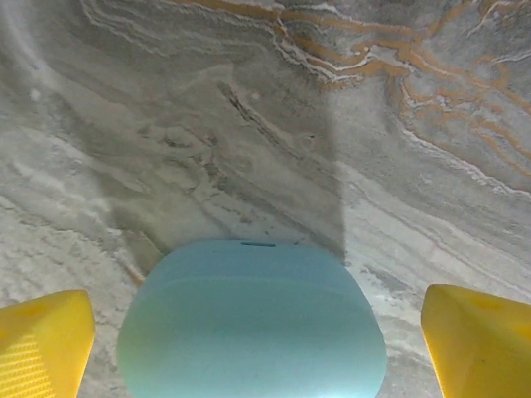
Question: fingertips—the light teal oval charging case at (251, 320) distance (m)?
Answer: 0.015 m

